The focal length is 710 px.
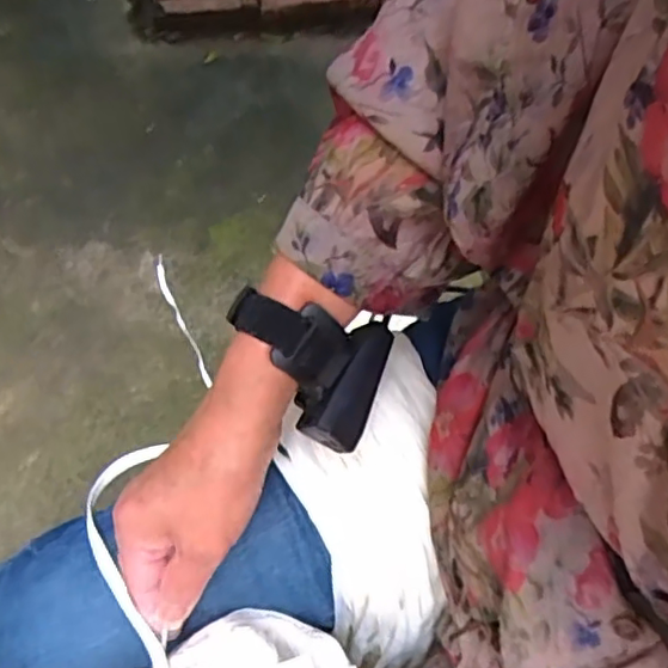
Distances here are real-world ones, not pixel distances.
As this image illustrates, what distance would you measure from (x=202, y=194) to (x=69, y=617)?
0.845 meters

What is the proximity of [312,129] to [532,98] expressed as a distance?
992mm

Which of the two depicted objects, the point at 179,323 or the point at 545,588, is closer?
the point at 545,588

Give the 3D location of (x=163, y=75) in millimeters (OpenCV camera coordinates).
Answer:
(-321, -486, 1307)

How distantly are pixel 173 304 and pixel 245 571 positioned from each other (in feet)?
2.157

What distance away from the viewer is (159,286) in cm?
104.1

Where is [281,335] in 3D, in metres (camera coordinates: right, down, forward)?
(-0.025, 0.000, 0.341)

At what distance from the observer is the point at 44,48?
1.303 m

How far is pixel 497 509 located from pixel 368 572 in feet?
0.376

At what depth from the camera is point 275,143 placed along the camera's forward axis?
3.919 ft

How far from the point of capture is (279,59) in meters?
1.342

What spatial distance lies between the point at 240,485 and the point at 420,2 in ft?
0.791

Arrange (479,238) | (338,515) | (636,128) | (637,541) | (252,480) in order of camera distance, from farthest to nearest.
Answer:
(338,515), (252,480), (479,238), (637,541), (636,128)

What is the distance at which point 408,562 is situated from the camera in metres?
0.427

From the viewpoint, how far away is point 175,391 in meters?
0.949

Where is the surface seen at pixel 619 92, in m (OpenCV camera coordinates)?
(0.091, -0.077, 0.223)

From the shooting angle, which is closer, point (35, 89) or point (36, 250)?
point (36, 250)

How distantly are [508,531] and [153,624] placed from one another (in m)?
0.183

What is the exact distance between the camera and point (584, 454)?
279 mm

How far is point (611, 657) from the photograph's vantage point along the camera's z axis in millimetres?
320

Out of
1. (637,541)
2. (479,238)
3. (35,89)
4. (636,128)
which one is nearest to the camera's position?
(636,128)

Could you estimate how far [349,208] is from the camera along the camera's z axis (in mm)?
335

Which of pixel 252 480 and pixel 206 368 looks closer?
pixel 252 480
